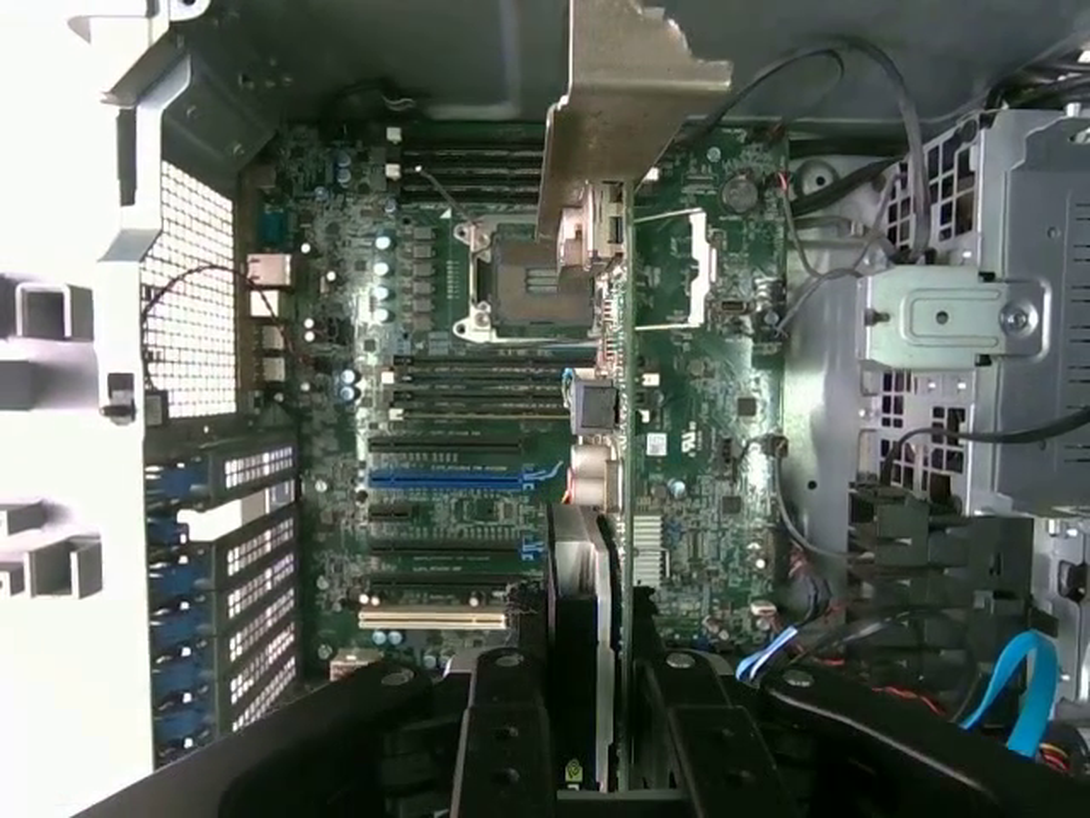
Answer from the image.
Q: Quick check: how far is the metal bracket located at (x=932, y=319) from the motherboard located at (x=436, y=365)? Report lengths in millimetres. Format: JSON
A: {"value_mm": 258}
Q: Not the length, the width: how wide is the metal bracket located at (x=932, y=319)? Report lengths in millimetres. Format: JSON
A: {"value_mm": 48}
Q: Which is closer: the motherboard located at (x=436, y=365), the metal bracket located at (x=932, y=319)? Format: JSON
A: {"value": "metal bracket"}
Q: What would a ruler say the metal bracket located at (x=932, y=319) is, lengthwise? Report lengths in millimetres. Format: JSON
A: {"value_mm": 90}
